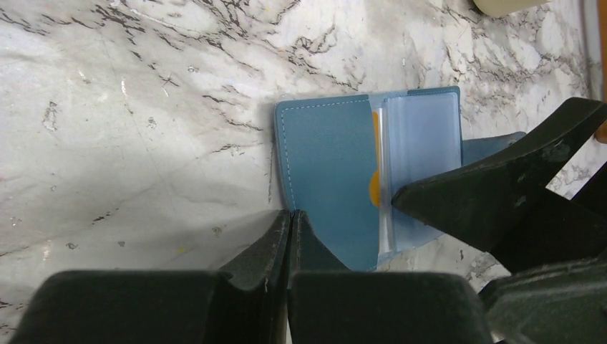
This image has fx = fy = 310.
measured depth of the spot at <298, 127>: 148 mm
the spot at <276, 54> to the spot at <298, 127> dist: 35 mm
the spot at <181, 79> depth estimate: 120 mm
